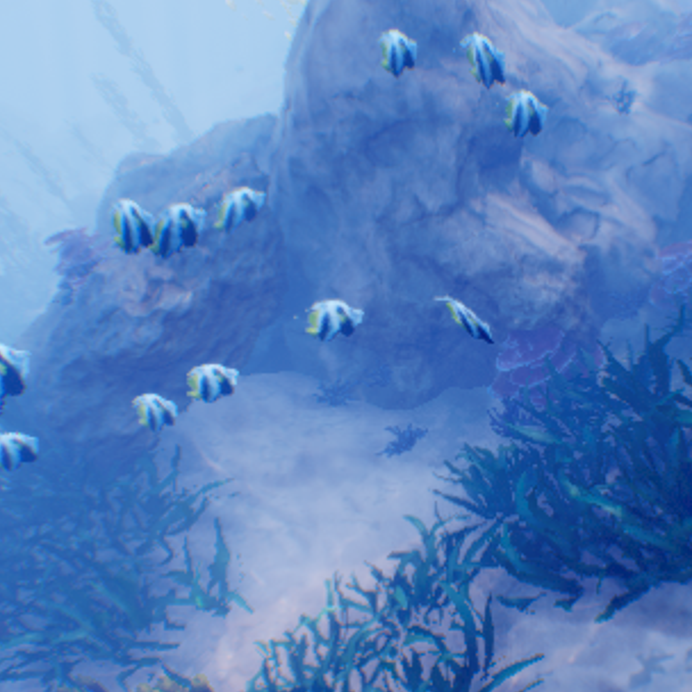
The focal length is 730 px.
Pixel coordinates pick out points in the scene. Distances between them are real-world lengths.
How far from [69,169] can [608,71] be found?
112ft

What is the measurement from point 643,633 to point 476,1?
8778 millimetres

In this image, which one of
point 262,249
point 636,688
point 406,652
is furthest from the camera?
point 262,249

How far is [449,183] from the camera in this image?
952 centimetres

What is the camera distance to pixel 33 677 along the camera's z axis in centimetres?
886

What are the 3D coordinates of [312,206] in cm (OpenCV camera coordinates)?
(-37, -197, 1071)

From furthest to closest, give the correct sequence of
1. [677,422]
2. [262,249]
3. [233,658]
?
[262,249] → [233,658] → [677,422]

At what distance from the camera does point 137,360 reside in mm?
9353

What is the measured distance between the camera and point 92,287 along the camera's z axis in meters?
10.1

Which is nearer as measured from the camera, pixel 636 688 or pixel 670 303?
pixel 636 688

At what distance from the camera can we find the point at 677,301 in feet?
29.5

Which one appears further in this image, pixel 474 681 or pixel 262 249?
pixel 262 249

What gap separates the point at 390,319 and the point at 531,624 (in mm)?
4963

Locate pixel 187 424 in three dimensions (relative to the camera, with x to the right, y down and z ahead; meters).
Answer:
(-2.21, 1.18, 11.33)

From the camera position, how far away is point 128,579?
838cm

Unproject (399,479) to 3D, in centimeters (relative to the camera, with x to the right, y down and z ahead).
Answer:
(78, 182, 985)

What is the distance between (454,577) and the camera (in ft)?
25.8

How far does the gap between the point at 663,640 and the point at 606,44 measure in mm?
12215

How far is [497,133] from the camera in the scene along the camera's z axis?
32.5 feet

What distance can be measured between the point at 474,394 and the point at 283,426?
288 centimetres

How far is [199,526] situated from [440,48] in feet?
23.2

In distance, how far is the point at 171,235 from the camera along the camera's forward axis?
7.22 meters

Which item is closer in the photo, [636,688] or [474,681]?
[636,688]
